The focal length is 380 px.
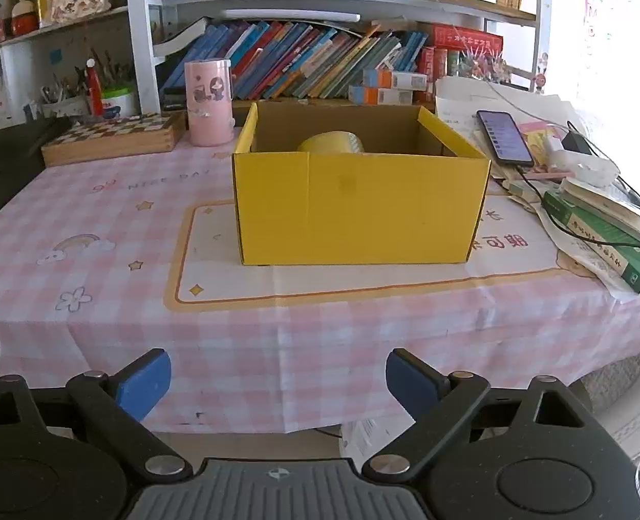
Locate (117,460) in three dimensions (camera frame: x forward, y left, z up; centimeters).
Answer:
(5.6, 3.6, -3.7)

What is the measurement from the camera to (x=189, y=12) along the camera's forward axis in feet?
2.75

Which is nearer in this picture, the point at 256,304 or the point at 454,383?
the point at 454,383

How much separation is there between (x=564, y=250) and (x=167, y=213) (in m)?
0.52

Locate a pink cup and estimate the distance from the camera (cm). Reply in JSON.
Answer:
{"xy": [208, 102], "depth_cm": 63.3}

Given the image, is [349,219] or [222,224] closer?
[349,219]

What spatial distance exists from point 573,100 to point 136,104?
1472 mm

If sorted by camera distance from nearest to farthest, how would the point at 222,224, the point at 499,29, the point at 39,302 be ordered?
the point at 39,302 < the point at 222,224 < the point at 499,29

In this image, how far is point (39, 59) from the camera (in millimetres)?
788

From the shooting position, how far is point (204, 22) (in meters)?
0.70

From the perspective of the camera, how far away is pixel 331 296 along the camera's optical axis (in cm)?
35.0

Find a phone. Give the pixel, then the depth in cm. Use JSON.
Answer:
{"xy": [503, 138], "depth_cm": 62.6}

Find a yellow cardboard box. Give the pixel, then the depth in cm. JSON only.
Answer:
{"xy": [359, 207], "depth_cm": 34.9}

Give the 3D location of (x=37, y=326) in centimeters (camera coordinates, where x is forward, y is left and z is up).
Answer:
(29.7, 27.4, -6.6)

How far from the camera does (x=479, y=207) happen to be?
36.0 cm

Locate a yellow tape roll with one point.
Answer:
(331, 143)

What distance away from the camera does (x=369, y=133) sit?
0.52 m

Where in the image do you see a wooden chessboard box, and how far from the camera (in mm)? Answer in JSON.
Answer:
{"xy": [111, 138], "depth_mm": 624}

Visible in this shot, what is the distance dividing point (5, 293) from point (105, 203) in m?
0.21

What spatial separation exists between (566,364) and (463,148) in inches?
12.80

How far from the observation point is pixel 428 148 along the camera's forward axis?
483 mm

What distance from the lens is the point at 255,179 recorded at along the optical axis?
1.066 feet
